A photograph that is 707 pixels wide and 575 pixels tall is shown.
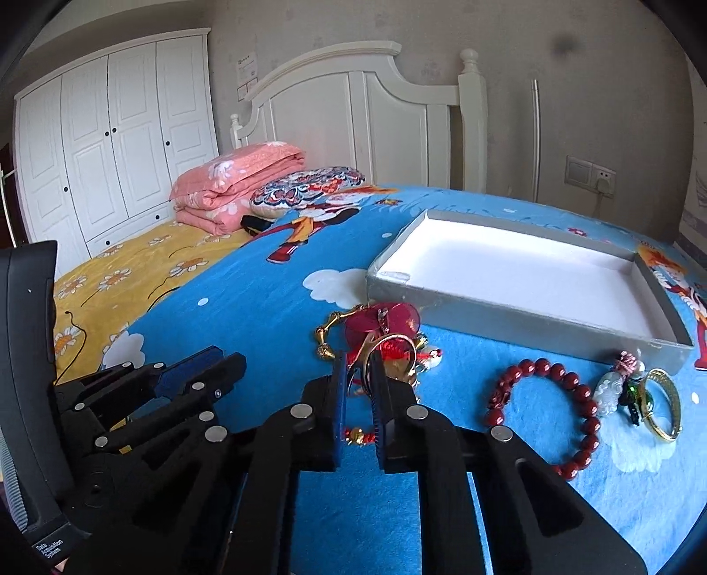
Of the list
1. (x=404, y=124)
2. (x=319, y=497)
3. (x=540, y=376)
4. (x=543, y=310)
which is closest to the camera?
(x=319, y=497)

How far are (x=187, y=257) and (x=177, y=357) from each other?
774mm

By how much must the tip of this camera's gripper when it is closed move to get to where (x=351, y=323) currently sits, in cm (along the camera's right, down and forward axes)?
(-0.4, -1.7, 4.6)

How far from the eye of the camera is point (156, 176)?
4.852ft

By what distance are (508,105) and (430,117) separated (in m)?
0.269

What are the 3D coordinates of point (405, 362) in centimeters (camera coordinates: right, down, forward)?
(3.0, 4.2, 15.8)

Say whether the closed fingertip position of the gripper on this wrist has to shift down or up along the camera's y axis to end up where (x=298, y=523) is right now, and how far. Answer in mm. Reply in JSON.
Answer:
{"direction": "down", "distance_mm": 69}

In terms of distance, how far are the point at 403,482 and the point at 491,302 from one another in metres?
0.118

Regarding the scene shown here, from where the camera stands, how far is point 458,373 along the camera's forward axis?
15.5 centimetres

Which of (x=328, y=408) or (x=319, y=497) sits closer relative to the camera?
(x=328, y=408)

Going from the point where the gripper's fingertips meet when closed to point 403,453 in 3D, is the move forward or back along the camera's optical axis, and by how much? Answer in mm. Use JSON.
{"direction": "back", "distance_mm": 65}

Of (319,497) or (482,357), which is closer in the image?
(319,497)

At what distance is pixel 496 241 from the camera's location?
279mm

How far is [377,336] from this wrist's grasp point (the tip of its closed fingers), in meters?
0.036

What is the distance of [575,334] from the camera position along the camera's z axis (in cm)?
13.5

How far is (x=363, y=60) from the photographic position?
2.424 feet

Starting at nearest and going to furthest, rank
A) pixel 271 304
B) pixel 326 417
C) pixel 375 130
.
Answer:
pixel 326 417 → pixel 271 304 → pixel 375 130

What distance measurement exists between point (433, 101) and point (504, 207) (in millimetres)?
547

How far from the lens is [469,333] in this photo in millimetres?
180

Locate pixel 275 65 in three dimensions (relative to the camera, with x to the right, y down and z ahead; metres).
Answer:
(-0.436, -1.242, 1.056)

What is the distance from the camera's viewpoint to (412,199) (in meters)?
0.447

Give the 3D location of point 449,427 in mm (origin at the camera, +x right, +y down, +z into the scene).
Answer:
(27, 39, 69)

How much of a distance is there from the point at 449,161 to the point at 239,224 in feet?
2.600

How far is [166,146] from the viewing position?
1.443 meters

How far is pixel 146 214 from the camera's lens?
4.969 ft

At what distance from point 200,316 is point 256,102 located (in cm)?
151.0

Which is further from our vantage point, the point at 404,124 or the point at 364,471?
the point at 404,124
